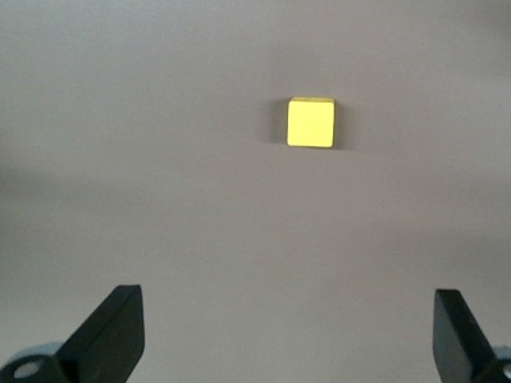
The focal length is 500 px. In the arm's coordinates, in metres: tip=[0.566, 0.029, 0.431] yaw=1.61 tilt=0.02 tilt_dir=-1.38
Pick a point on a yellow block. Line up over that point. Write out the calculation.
Yellow block: pixel (310, 113)
Spot straight below the gripper: (321, 133)
Error right in the picture ≈ -0.011 m
Error up in the picture ≈ 0.022 m
Picture right, in the arm's axes = (cos(yaw), sin(yaw)) = (cos(1.61), sin(1.61)) = (-0.039, 0.999)
Picture up, in the arm's axes = (-sin(yaw), cos(yaw)) = (-0.999, -0.039)
Move = error right × picture right + error up × picture up = -0.011 × (-0.039, 0.999) + 0.022 × (-0.999, -0.039) = (-0.022, -0.012) m
New position = tip + move = (0.566, 0.029) + (-0.022, -0.012) = (0.544, 0.017) m
Distance to move = √((-0.022)² + (-0.012)²) = 0.025 m
Lined up to begin with (within 0.02 m)? 0.025 ≥ 0.02, so no
